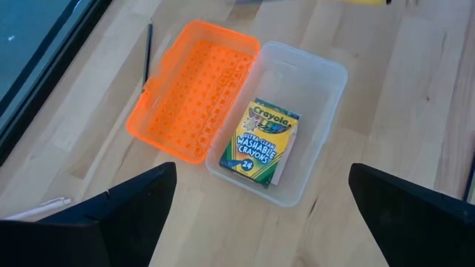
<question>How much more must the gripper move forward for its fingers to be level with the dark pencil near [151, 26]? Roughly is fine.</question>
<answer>39 cm</answer>
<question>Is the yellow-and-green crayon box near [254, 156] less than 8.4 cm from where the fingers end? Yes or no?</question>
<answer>No</answer>
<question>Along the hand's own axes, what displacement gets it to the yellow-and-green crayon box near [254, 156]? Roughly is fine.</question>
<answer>1 cm to the right, 8 cm down, 19 cm forward</answer>
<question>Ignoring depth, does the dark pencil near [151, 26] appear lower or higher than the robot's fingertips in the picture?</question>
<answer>Higher</answer>
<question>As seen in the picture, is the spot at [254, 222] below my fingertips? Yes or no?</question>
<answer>Yes</answer>
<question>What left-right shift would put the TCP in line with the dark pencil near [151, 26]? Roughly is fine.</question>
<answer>18 cm to the left</answer>
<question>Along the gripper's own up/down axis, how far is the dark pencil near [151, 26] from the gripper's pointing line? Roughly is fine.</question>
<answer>10 cm up</answer>
